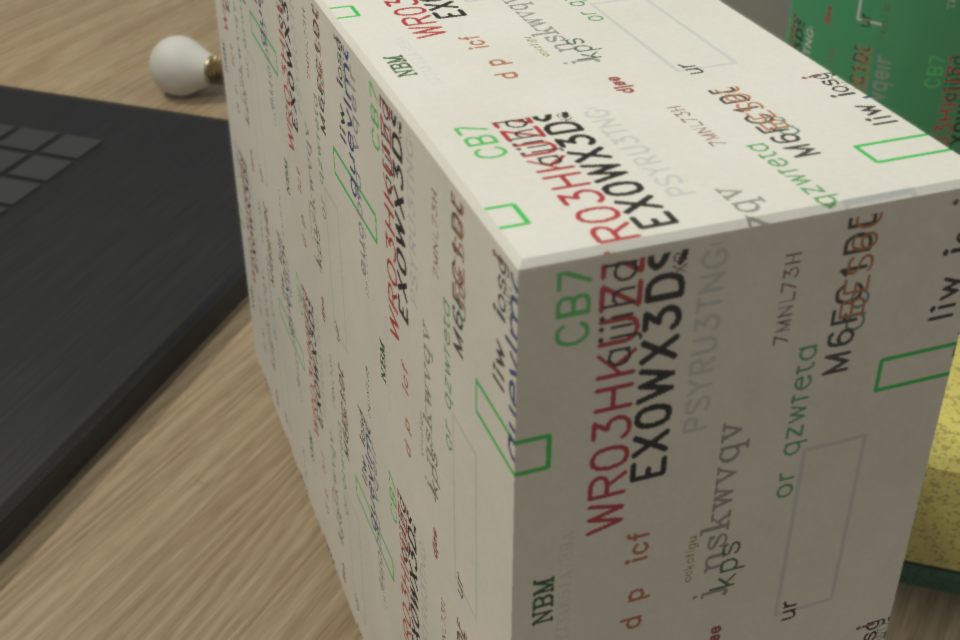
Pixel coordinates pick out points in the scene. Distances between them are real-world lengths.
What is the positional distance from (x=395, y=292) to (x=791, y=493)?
6.4cm

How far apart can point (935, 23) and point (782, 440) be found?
9.73 inches

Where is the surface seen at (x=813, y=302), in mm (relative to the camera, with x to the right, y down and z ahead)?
(40, -2, 152)

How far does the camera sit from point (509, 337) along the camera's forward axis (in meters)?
0.141

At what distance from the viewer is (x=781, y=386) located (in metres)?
0.157

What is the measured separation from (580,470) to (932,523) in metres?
0.164

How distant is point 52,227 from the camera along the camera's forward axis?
42.0cm

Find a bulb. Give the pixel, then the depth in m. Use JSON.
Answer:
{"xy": [184, 66], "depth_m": 0.526}

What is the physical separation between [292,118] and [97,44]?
15.18 inches

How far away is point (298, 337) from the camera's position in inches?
11.43

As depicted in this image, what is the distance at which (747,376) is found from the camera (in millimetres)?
154

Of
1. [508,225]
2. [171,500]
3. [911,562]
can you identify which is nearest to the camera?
[508,225]

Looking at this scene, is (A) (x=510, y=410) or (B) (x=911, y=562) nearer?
(A) (x=510, y=410)

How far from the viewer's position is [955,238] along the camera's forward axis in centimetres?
15.4

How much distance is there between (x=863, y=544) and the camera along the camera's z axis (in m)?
0.180

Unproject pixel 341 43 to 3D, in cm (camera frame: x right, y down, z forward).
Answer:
(-2.1, -4.2, 19.3)

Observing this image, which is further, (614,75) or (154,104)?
(154,104)

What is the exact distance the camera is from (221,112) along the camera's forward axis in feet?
1.730
